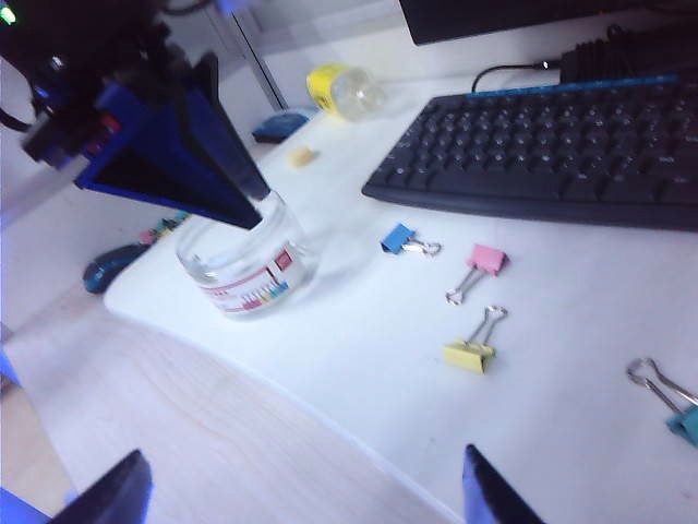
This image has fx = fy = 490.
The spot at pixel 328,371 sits 33.0 centimetres from the camera.
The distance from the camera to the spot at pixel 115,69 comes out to 20.1 centimetres.
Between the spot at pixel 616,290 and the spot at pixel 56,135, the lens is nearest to the spot at pixel 56,135.
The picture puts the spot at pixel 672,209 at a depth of 28.9 centimetres.
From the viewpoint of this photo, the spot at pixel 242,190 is 28.0 centimetres away.
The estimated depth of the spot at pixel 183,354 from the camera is 52.0 centimetres.
